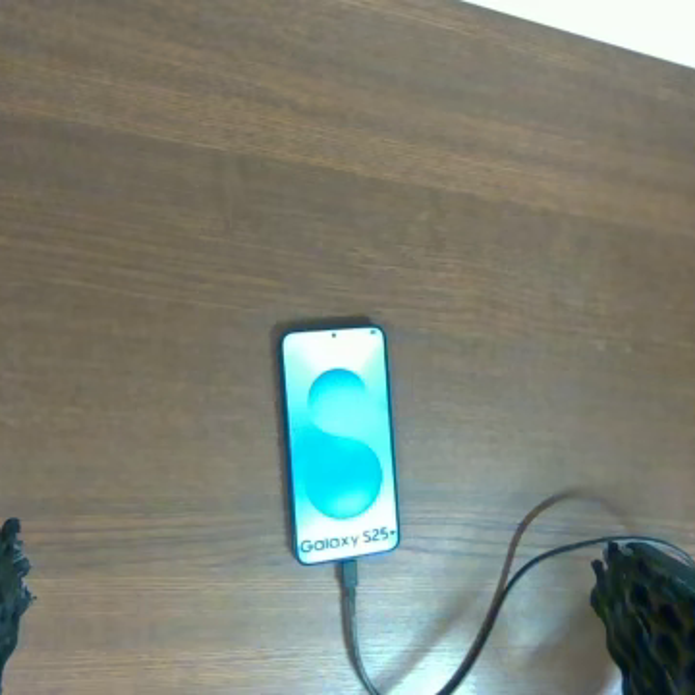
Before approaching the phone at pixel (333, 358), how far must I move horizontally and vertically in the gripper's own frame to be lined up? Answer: 0.6 cm to the right; 12.1 cm down
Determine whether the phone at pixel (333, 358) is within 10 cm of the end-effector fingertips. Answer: no
